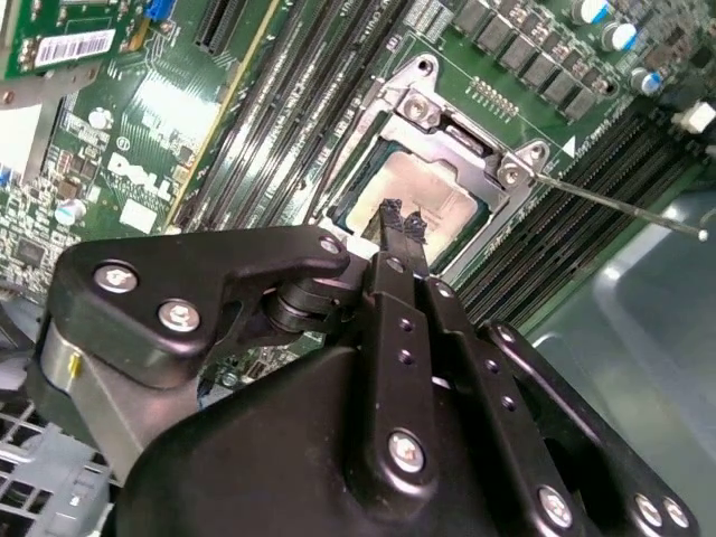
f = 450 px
1. I want the one farther from the camera, point (181, 243) or the cpu cover seen at (459, 129).
The cpu cover seen at (459, 129)
2. I want the one farther from the camera, point (496, 194) or point (680, 519).
Point (496, 194)
3. I want the one farther from the camera, point (620, 125) or point (253, 443).
Point (620, 125)
4. What's the z-distance of point (152, 60) from the camera in m? No need to be exact.
~0.16 meters
5. How far off is point (395, 126) from whoever took this picture in m? No need to be exact.
~0.16 meters
6. what's the real distance the cpu cover seen at (459, 129) to point (181, 243)
I need it in m. No need to be exact.
~0.12 meters
